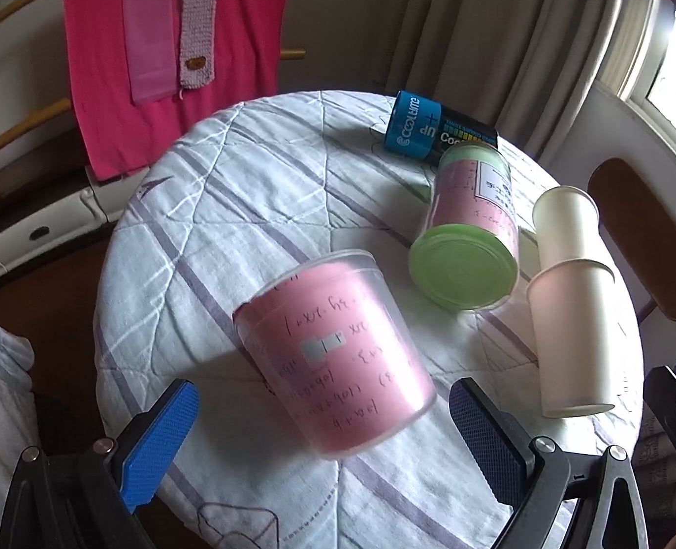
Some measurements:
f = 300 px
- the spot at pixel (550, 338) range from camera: 147mm
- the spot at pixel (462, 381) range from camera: 101mm
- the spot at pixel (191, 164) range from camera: 231mm
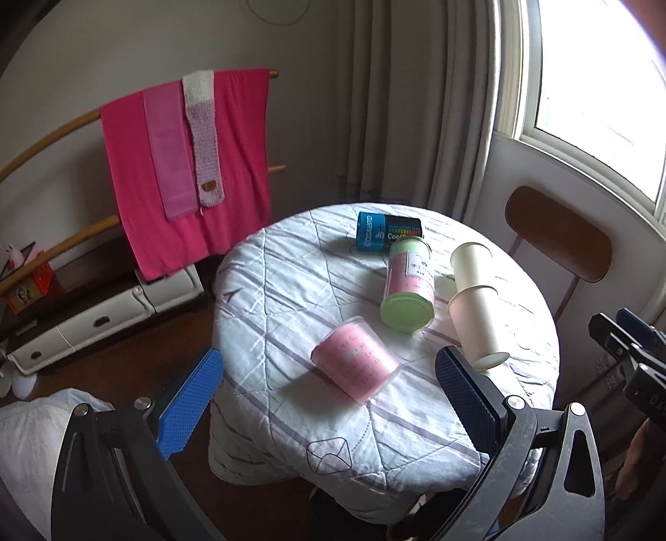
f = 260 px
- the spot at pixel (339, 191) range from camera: 1509mm
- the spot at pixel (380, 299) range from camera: 352mm
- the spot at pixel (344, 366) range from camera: 220mm
